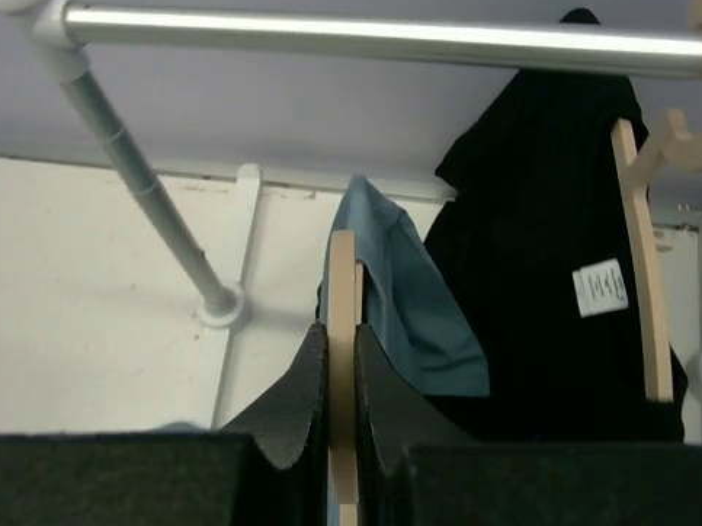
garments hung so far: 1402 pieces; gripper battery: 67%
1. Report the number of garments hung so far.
1402 pieces
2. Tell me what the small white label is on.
The black fabric
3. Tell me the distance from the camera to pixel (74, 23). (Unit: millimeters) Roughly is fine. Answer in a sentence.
The distance between the lens and pixel (74, 23) is 281 mm.
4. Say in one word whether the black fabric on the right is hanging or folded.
Hanging
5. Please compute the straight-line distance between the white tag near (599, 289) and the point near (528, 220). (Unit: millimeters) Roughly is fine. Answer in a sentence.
The Euclidean distance from the white tag near (599, 289) to the point near (528, 220) measures 163 mm.
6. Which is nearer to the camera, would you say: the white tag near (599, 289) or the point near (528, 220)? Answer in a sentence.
Comparing the white tag near (599, 289) and the point near (528, 220), the smaller distance from the camera belongs to the white tag.
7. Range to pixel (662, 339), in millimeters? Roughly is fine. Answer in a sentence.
The estimated depth of pixel (662, 339) from the camera is 287 mm.
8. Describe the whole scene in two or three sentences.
A dark gripper reaches in from the bottom of the view, lined up with a pale wooden piece that has blue-grey fabric draped by it. To the right, black fabric with a small white label hangs near another pale wooden piece. A shiny metal rail runs across the top, with a light floor and a pale wall behind.
